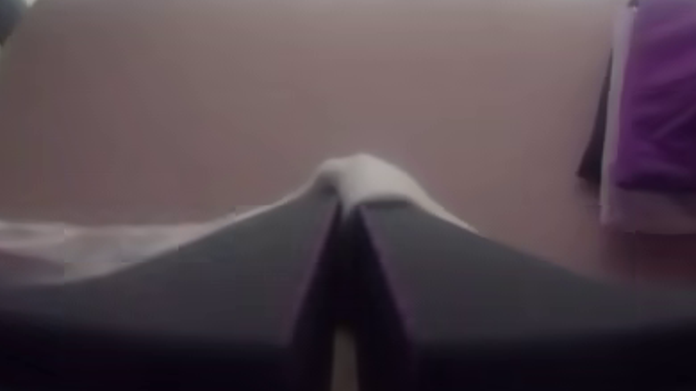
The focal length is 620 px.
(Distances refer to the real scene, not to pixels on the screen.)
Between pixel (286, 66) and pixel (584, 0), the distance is 301 mm.
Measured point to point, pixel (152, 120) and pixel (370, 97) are 251 mm apart.
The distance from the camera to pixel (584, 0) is 516 mm.
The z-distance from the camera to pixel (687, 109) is 339 mm.
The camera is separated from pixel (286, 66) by 610 mm.
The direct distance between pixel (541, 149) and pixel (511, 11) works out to 152 mm.
